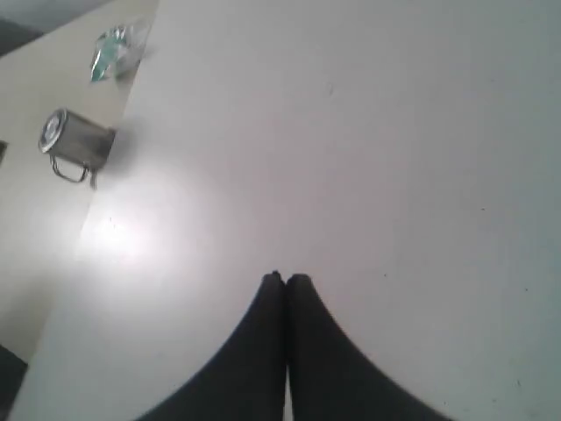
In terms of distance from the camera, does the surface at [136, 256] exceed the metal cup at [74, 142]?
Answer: No.
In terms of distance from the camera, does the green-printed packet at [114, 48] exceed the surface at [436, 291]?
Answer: Yes.
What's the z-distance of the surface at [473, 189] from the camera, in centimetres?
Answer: 31 centimetres.
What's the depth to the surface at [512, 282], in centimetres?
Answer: 28 centimetres.
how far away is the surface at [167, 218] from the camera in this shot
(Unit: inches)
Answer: 20 inches.
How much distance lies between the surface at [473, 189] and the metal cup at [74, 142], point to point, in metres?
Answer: 0.52 metres.
